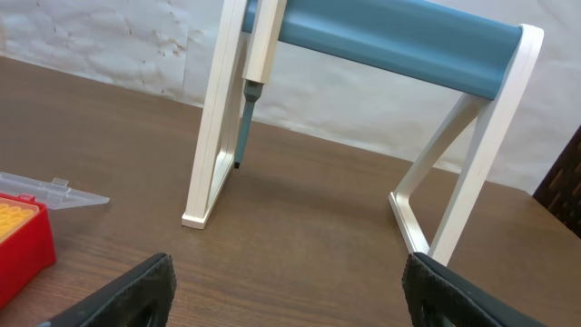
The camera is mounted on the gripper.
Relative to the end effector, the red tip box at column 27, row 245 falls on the left.
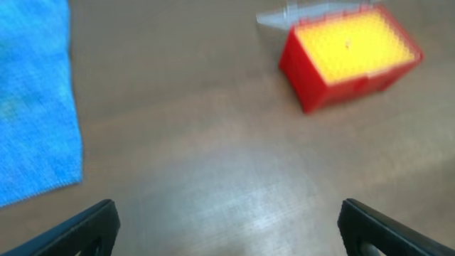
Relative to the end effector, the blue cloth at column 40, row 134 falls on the left.
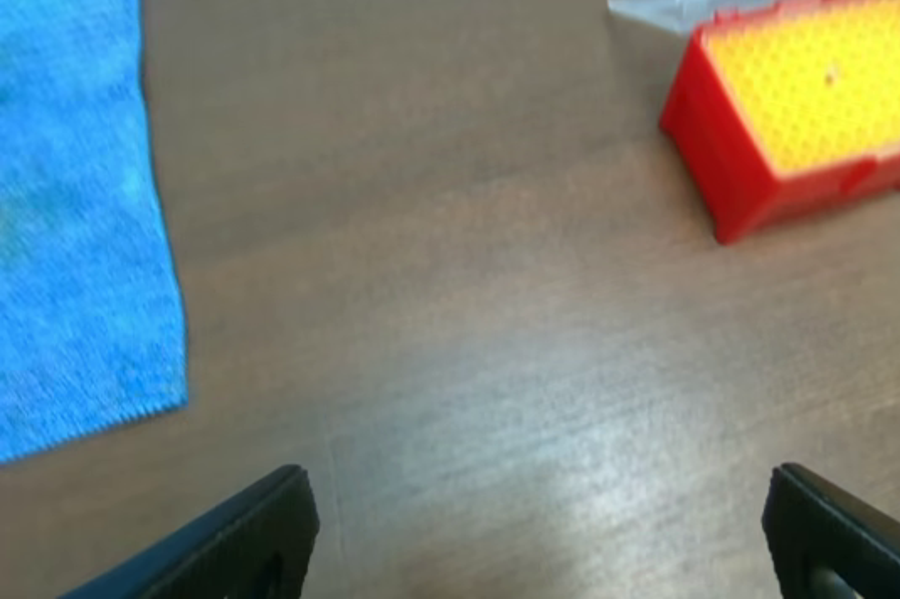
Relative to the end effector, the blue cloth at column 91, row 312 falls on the left.
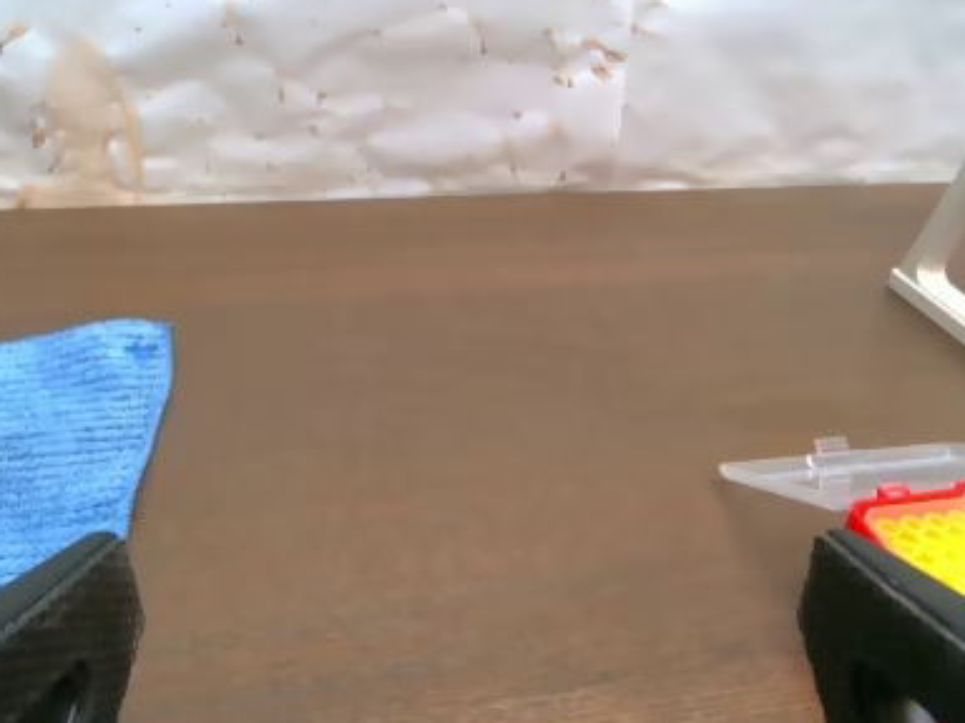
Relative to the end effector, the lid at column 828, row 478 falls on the right.
